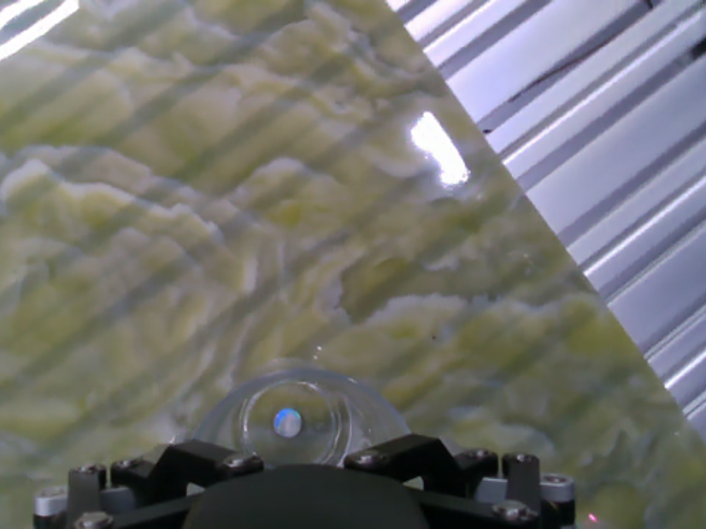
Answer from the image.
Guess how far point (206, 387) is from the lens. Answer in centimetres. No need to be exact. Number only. 36
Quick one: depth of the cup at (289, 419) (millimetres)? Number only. 368
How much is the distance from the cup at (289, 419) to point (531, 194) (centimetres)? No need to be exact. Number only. 19
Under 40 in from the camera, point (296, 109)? yes
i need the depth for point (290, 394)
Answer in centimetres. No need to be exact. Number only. 37
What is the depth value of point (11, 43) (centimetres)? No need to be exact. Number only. 36
